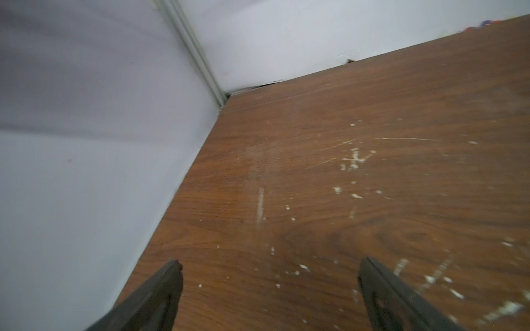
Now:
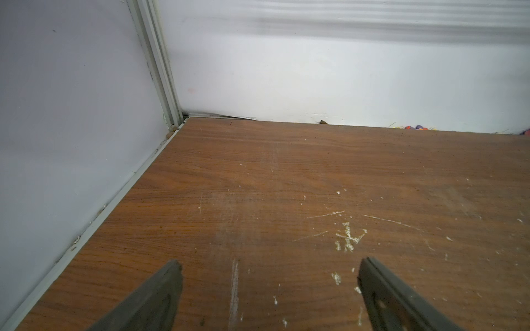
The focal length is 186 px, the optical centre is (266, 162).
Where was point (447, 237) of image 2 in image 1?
[471, 142]
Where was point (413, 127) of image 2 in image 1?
[476, 26]
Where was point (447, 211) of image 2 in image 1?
[483, 115]
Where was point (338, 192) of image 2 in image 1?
[352, 124]
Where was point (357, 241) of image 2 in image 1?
[363, 161]
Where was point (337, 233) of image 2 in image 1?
[344, 158]
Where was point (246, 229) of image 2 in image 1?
[269, 167]
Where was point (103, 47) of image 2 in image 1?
[159, 62]
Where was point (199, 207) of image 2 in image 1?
[238, 158]
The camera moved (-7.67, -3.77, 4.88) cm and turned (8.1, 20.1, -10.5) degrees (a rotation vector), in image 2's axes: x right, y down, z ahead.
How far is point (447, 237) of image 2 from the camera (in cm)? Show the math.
Same point in image 1: (471, 142)
Lens distortion: small
Without the rotation = (471, 142) rotated by (-8.1, -20.1, 10.5) degrees = (363, 194)
Parallax in x = 363 - 447 = -84 px
Pixels from centre = 363 - 266 = 97 px
Depth = (focal length * move right - pixels from centre * move ahead) / parallax = (186 * (-7.67) - 97 * 4.88) / (-84) = (-1426.62 - 473.36) / (-84) = -1899.98 / (-84) = 22.6 cm
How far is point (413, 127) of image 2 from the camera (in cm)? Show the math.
Same point in image 1: (476, 26)
Lens distortion: small, but non-square pixels can throw off triangulation
Depth by eye ≈ 45.6 cm
